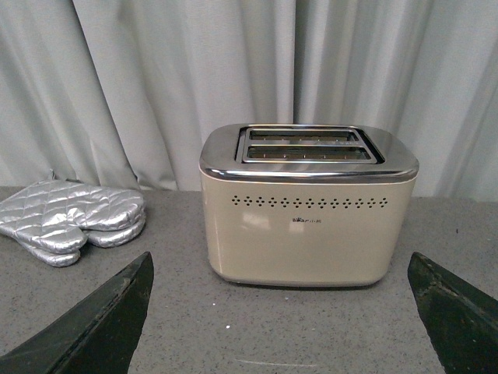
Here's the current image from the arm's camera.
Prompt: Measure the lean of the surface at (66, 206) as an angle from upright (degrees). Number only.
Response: 84

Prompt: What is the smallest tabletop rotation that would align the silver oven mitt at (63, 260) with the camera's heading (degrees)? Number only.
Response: 82

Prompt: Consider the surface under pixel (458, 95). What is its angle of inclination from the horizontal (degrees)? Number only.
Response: 86

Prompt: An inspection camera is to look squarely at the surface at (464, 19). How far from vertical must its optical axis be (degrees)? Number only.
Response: 88

